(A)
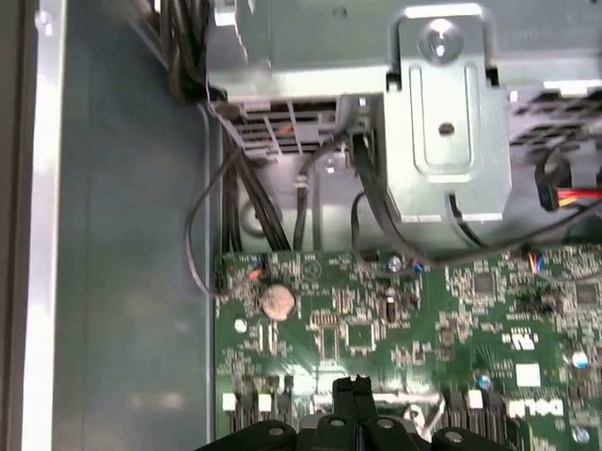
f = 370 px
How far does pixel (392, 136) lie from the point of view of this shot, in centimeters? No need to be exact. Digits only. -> 15
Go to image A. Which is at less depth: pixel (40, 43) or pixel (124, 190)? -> pixel (40, 43)
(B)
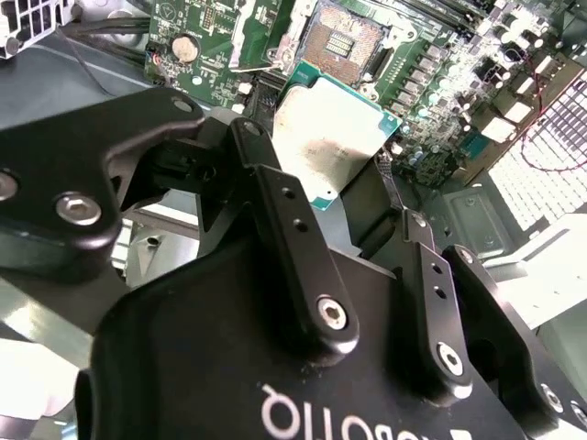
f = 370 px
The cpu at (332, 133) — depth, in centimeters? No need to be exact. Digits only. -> 15
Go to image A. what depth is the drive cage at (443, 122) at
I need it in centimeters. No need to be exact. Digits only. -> 15
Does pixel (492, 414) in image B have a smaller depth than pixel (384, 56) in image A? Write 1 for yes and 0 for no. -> 1
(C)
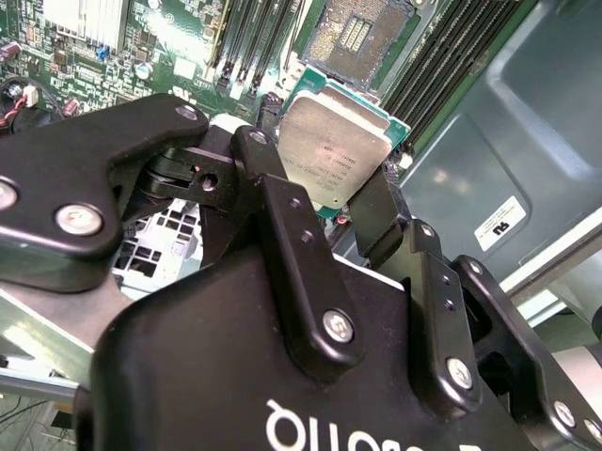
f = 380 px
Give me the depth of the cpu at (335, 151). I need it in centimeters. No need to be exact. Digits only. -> 15
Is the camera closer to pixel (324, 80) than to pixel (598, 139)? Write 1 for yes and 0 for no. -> 1
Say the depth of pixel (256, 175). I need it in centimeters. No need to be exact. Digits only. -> 10
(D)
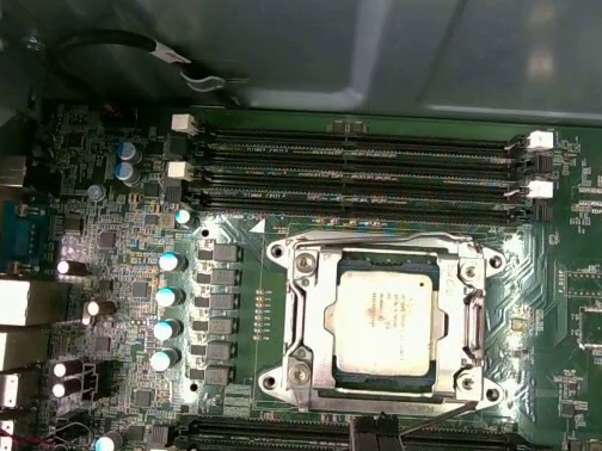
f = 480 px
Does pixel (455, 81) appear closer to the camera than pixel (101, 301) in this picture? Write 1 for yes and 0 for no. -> 1
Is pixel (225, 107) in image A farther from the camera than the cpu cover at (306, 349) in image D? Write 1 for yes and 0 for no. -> 0
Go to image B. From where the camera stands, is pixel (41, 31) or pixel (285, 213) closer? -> pixel (285, 213)
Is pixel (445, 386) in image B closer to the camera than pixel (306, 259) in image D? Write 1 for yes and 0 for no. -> 1
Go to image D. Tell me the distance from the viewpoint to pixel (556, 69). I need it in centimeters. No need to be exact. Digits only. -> 16
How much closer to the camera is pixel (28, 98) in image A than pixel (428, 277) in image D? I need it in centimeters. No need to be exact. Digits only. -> 11
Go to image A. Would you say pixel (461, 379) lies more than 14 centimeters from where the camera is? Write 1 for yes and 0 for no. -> 1
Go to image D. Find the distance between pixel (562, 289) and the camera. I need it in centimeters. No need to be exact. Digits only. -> 20
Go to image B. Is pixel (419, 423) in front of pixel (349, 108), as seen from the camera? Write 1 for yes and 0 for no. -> 1
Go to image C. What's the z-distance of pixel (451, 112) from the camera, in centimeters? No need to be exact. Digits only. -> 27
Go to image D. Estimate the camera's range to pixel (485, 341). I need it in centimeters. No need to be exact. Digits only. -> 19
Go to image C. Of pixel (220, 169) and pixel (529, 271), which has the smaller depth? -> pixel (220, 169)
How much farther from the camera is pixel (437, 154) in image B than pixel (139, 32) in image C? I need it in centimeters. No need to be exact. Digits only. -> 12
